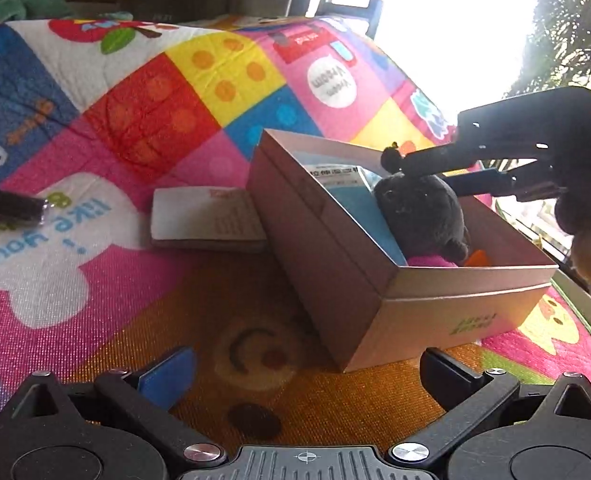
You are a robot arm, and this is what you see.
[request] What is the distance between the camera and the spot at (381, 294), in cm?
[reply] The camera is 15.6 centimetres from the spot at (381, 294).
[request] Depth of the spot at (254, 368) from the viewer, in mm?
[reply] Depth: 164 millimetres.
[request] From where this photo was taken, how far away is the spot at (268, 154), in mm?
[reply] Somewhere near 275 millimetres.
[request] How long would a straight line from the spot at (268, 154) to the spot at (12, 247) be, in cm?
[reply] About 20.4 centimetres, straight-line.
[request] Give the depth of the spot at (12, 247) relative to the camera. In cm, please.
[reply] 17.8 centimetres.
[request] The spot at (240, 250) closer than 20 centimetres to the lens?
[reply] nope
